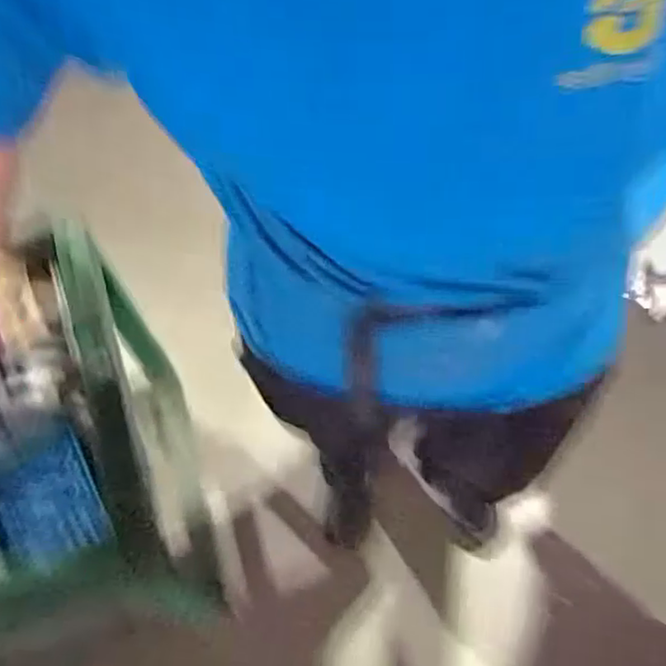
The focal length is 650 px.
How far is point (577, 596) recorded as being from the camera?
1.38 metres

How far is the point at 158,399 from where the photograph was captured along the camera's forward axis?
1.31 meters

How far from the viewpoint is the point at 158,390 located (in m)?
1.32

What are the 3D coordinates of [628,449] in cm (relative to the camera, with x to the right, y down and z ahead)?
(62.3, 24.7, 138.9)

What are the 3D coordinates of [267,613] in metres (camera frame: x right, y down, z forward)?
(-0.134, 0.578, 1.300)

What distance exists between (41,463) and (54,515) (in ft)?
0.21

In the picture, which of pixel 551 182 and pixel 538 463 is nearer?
pixel 551 182

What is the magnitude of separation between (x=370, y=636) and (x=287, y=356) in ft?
3.09

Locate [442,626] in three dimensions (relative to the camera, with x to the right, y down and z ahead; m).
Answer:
(0.226, 0.607, 1.320)

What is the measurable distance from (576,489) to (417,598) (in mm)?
413

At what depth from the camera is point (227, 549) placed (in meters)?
1.33

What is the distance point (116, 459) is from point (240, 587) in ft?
2.26

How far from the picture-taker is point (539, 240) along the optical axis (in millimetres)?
404

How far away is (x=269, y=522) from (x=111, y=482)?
2.385 ft

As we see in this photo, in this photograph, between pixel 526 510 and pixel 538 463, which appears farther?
pixel 526 510

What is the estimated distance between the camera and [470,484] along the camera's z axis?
81.7 cm

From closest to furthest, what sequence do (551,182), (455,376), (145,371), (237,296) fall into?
(551,182) → (455,376) → (237,296) → (145,371)

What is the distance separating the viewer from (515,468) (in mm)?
786

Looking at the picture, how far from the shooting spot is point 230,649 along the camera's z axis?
4.069 ft

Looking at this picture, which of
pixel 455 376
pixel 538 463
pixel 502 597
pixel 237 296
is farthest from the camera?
pixel 502 597

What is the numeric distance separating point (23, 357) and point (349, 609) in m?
0.87

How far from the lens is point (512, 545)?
1.39 metres

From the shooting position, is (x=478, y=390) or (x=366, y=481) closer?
(x=478, y=390)
